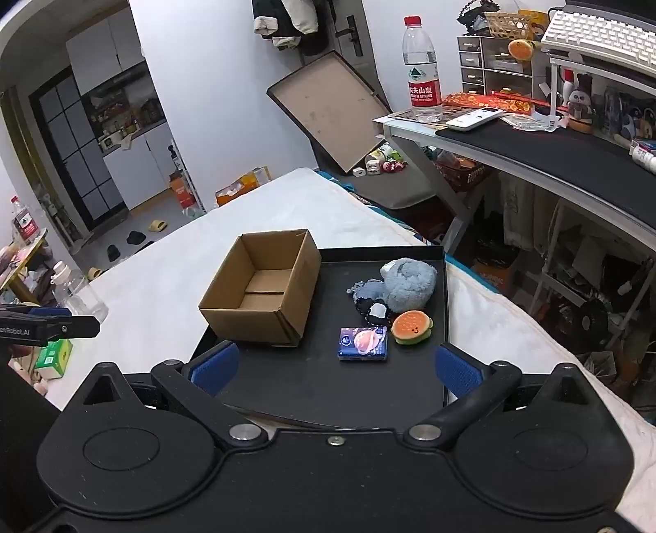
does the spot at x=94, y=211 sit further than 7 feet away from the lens Yes
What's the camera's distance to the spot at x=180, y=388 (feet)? Around 0.2 feet
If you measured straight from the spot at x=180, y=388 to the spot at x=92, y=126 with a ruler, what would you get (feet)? Around 12.0 feet
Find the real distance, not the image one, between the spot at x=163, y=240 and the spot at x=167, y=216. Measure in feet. Around 5.2 feet
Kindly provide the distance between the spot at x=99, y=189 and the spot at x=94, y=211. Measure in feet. Around 0.9 feet
